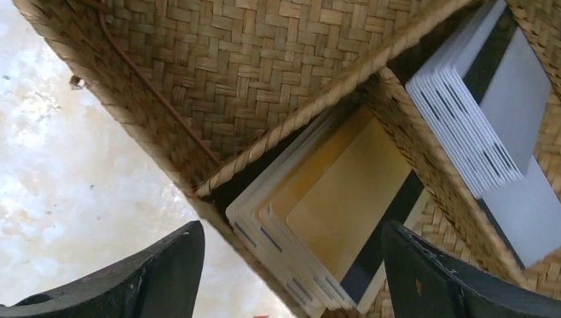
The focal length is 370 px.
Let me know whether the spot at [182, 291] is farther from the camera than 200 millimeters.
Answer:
No
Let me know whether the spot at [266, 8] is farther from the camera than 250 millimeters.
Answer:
No
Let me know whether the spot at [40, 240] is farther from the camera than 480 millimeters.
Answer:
No
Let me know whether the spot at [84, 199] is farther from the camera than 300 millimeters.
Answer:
No
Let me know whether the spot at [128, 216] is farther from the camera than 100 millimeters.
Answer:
Yes
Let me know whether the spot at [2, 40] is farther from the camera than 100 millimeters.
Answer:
Yes
